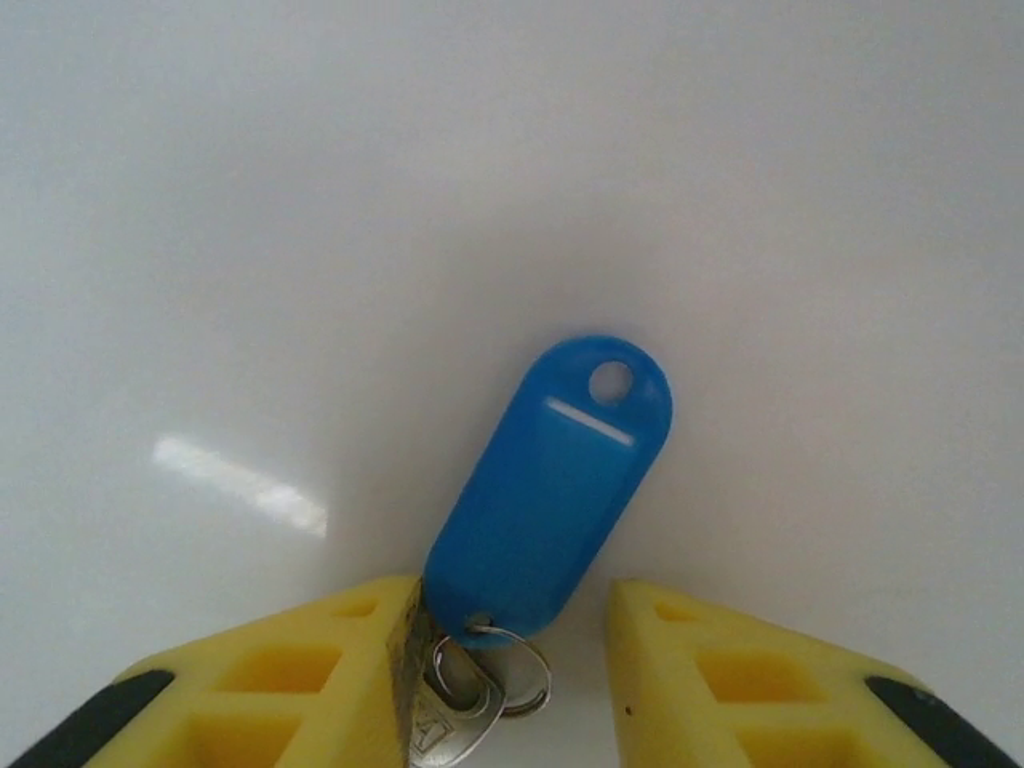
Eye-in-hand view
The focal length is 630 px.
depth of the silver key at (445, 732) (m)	0.092
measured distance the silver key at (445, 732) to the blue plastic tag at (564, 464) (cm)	4.5
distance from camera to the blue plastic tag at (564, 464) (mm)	82
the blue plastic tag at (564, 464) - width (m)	0.020
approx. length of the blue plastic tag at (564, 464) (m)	0.048
